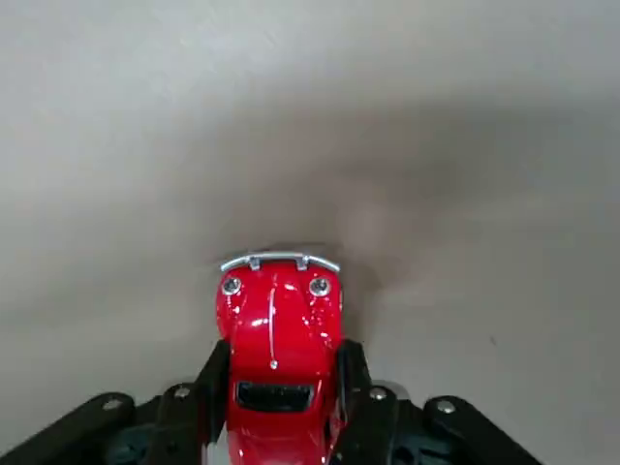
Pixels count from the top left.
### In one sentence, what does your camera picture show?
It shows a small red toy car between the black fingers of my gripper, against a plain light grey surface.

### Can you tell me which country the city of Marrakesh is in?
Morocco

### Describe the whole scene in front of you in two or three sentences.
A shiny red toy car with a silver bumper and round headlights sits between my two black gripper fingers at the bottom of the view. Behind it is a plain, pale greyish surface with a soft, blurry shadow across it.

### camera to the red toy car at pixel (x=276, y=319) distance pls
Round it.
13cm

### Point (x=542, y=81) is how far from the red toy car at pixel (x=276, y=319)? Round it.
12cm

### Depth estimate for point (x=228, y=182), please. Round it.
14cm

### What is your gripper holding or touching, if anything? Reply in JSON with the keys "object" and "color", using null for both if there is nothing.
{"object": "toy car", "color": "red"}

